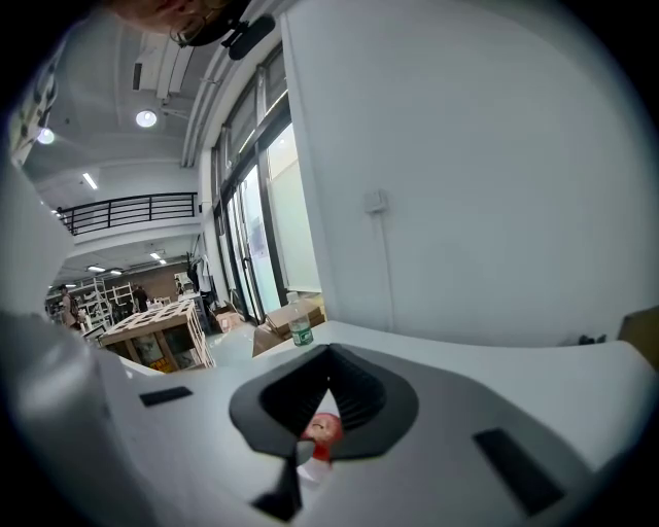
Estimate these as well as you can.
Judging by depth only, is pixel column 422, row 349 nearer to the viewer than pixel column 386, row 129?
Yes
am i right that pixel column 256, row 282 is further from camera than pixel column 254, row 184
Yes
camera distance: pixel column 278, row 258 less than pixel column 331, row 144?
No
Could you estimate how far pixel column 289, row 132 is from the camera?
Somewhere near 1.27 meters.
